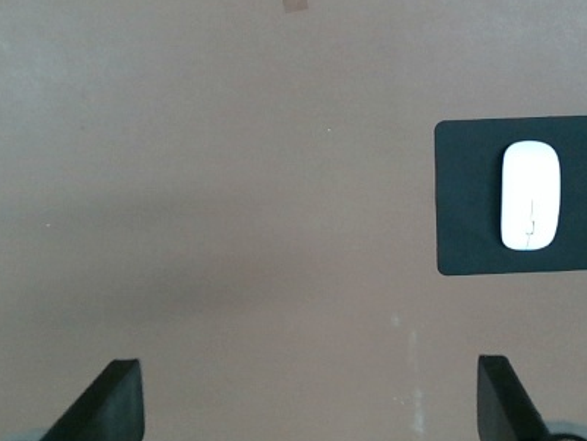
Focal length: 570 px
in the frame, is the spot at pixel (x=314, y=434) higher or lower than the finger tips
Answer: lower
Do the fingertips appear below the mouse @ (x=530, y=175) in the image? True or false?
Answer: true
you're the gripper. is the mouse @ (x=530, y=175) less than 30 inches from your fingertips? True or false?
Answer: true
